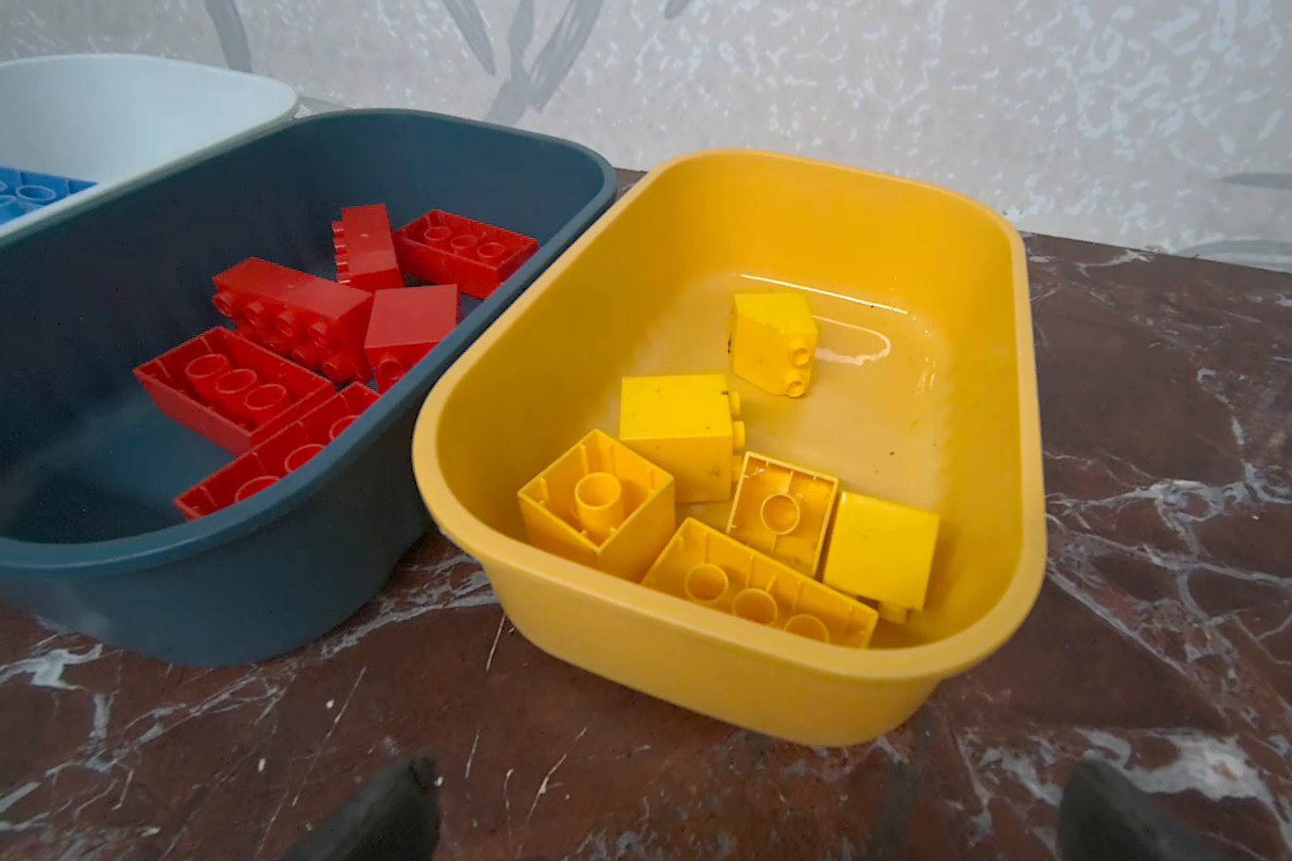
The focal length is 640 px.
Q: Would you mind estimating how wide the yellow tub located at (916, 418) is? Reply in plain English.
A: Probably around 0.162 meters.
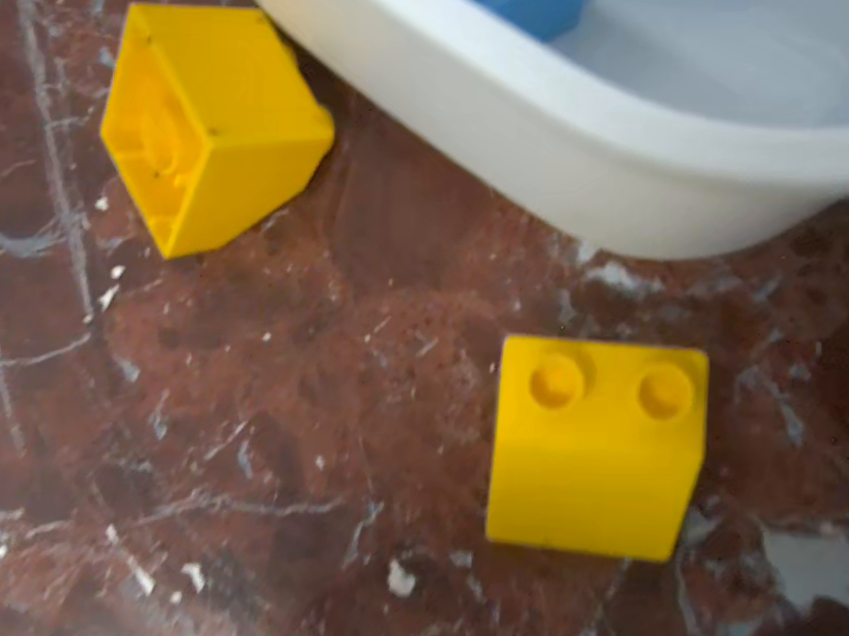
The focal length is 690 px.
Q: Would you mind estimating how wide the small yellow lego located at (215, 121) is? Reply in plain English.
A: Probably around 0.043 meters.
